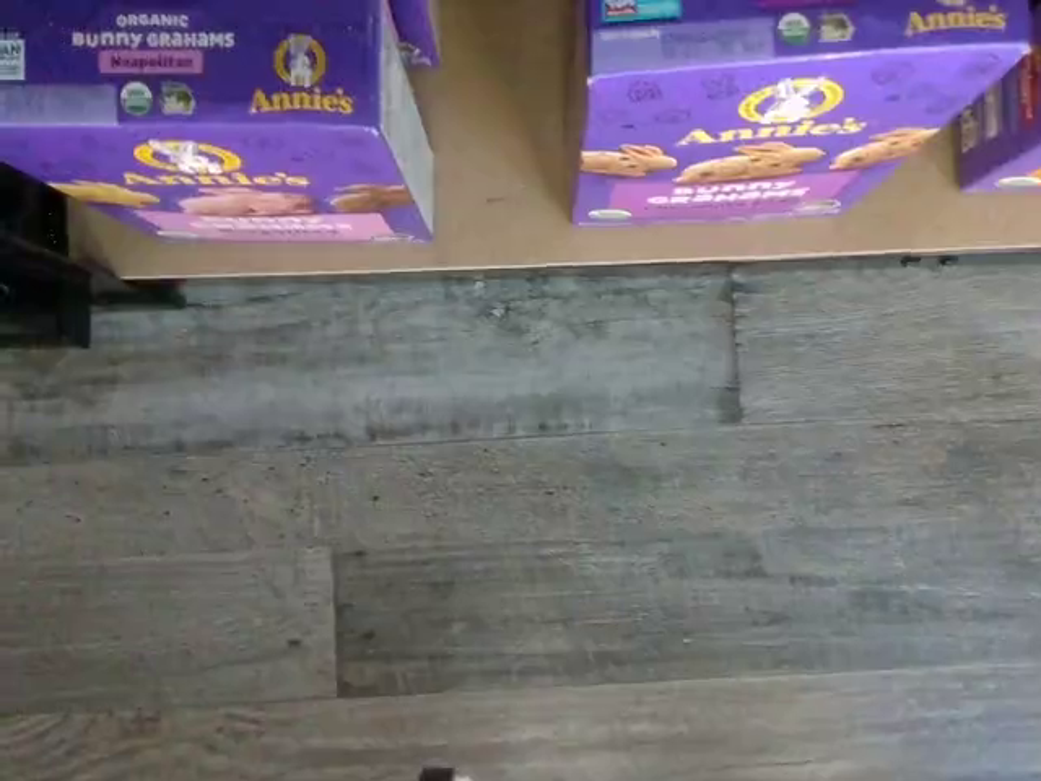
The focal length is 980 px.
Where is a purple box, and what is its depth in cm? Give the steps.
Pixel: (736, 109)
Edge pixels: (586, 112), (958, 112)
Apparent span = 958 − 586 = 372 px
Real span ≈ 13.7 cm
Depth = focal length × real span ÷ apparent span = 980 × 13.7 ÷ 372 = 36.1 cm
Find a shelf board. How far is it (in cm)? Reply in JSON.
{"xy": [493, 104], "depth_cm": 50.6}
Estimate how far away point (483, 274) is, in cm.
57.4
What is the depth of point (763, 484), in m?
0.564
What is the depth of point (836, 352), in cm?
57.0
